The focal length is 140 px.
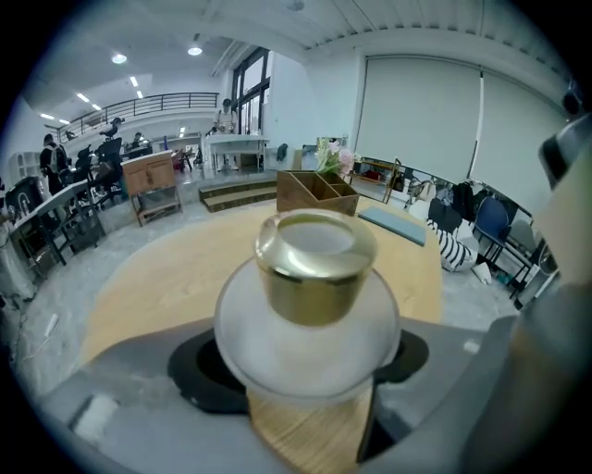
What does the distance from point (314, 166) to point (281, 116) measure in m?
1.76

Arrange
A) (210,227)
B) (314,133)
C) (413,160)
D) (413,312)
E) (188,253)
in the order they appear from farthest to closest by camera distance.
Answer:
(314,133)
(413,160)
(210,227)
(188,253)
(413,312)

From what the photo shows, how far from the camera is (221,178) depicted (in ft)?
6.08

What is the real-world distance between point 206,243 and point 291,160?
107.59 inches

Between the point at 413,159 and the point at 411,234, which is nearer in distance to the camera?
the point at 411,234

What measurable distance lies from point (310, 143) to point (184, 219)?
7.386 feet

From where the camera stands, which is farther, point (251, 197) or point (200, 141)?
point (200, 141)

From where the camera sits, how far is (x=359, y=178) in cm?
176.6

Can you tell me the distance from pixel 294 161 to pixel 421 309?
2826 millimetres

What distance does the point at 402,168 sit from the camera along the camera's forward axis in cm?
152.3

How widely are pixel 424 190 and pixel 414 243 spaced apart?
1.65 m

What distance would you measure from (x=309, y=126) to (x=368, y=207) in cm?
242.5

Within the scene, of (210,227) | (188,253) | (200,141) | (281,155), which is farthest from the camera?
(200,141)

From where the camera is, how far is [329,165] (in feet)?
1.27

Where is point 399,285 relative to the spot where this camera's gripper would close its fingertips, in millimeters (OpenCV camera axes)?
(155, 22, 84)

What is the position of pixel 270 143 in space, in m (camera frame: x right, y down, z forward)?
(-0.661, -2.225, 2.803)

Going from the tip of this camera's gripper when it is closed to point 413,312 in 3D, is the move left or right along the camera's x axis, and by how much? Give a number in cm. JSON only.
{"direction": "right", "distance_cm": 15.2}

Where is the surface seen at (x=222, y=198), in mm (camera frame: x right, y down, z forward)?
(-936, -502, 1540)

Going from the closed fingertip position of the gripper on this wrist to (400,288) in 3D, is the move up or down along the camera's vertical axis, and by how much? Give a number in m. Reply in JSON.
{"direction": "down", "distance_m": 0.025}

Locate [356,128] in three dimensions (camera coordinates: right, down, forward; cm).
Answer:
(83.8, -163.8, 164.5)

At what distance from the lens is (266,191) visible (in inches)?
74.19

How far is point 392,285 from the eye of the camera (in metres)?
0.19

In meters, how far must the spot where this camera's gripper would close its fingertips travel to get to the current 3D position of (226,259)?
0.17

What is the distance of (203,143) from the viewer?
6077mm

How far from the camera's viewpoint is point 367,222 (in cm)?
38.4

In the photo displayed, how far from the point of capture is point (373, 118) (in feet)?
4.84

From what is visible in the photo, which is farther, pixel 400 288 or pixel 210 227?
pixel 210 227
